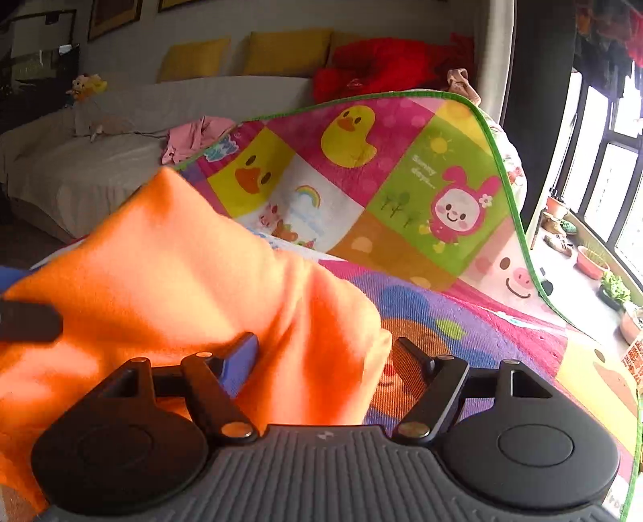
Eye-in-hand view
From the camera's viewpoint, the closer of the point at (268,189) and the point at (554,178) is the point at (268,189).
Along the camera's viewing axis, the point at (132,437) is 5 cm out.
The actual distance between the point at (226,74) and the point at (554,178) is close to 354 cm.
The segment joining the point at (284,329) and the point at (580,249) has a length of 255 cm.
